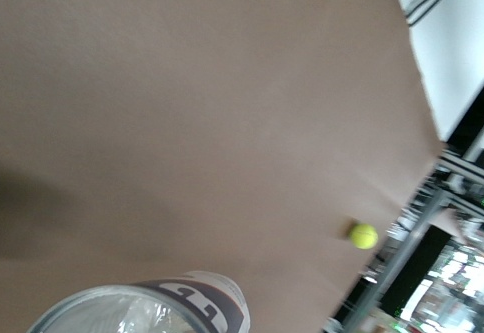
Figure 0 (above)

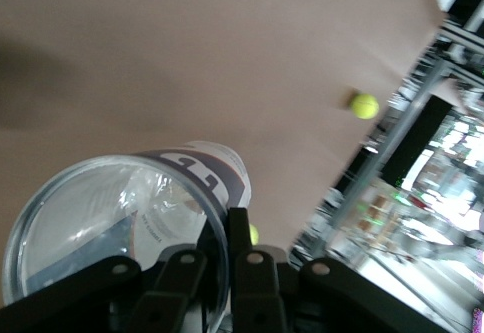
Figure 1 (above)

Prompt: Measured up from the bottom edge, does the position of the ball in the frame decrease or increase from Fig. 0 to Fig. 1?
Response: increase

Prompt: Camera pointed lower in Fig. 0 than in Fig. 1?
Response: no

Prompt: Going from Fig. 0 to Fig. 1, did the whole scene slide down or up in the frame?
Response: up

